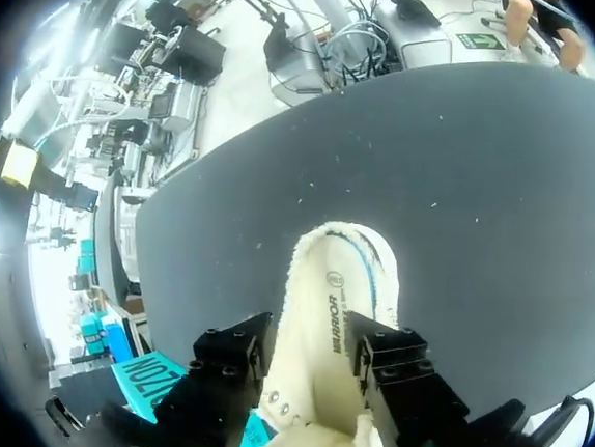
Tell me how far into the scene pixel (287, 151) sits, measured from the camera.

240 millimetres.

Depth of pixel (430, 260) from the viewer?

153 millimetres.

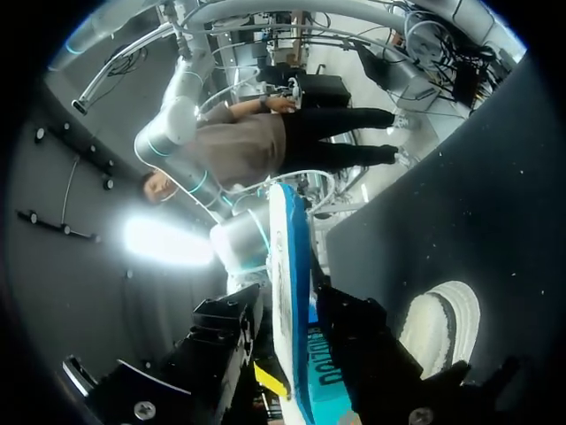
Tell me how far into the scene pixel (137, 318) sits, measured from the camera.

1901 millimetres.

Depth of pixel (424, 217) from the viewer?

182 millimetres.

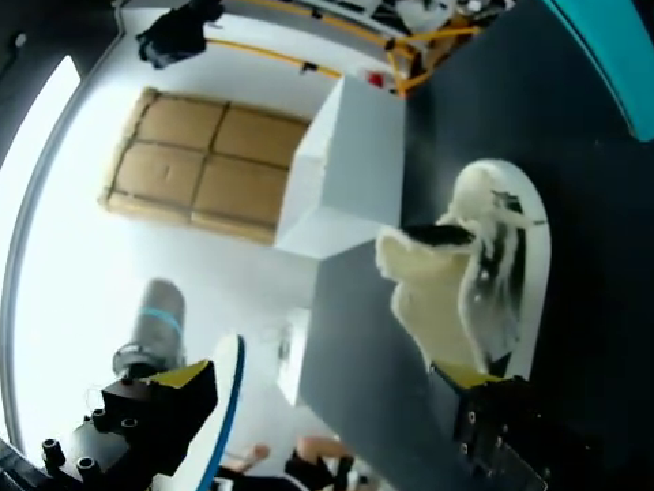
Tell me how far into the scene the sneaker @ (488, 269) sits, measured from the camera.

185 millimetres.

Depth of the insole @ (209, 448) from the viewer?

113 millimetres.

